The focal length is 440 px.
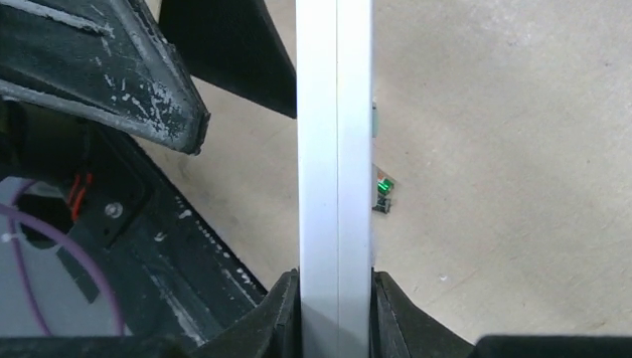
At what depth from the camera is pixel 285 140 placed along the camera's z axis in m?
0.333

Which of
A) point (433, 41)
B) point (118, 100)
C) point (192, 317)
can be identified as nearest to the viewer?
point (118, 100)

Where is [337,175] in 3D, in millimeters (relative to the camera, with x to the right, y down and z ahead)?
(5, -1, 107)

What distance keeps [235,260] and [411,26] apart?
214mm

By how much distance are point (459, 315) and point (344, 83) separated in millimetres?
208

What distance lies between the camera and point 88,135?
1.328 ft

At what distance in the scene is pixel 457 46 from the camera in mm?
285

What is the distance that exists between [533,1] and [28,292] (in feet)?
1.595

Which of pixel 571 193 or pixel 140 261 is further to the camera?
pixel 140 261

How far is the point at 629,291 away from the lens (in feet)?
0.742

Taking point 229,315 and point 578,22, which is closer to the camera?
point 578,22

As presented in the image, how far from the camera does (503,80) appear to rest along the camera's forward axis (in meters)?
0.270

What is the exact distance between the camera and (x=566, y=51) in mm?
256

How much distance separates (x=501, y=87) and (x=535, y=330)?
149 mm

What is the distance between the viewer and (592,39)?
0.250 m

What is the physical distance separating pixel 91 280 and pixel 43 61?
32.2 centimetres

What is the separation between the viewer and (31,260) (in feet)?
1.404

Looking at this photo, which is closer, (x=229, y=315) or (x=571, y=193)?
(x=571, y=193)

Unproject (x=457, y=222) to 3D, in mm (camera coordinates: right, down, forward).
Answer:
(90, 28, 271)

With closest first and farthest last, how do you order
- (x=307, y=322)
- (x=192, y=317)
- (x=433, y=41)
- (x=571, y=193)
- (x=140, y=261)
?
(x=307, y=322), (x=571, y=193), (x=433, y=41), (x=192, y=317), (x=140, y=261)

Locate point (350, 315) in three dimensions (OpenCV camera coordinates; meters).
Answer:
(0.008, 0.029, 0.092)

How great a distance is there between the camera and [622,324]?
22.6 cm

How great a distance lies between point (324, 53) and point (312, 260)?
5.0 centimetres
